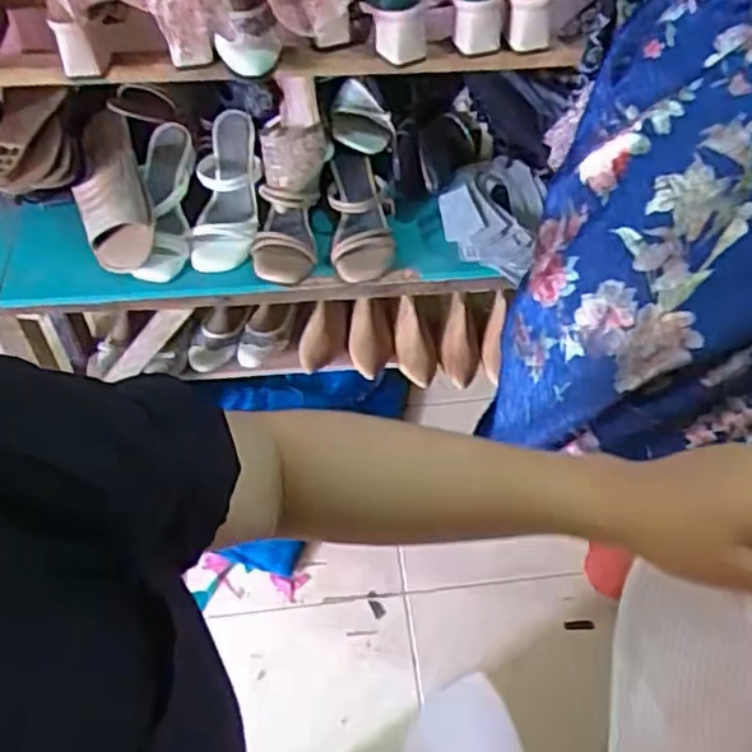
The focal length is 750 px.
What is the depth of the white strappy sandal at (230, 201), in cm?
104.5
